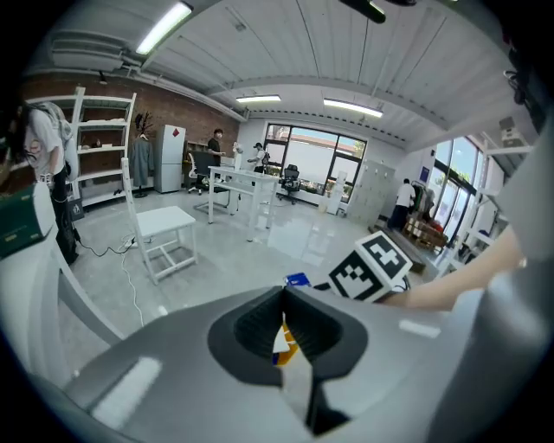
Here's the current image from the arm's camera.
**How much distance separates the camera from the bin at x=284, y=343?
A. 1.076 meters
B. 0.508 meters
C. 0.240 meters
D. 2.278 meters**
B

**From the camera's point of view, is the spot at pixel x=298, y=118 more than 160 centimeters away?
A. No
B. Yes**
B

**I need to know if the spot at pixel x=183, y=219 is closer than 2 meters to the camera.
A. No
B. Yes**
B

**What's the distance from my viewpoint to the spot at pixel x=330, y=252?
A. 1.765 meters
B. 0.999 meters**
A

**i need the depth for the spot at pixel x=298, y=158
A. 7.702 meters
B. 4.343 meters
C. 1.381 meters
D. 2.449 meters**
B

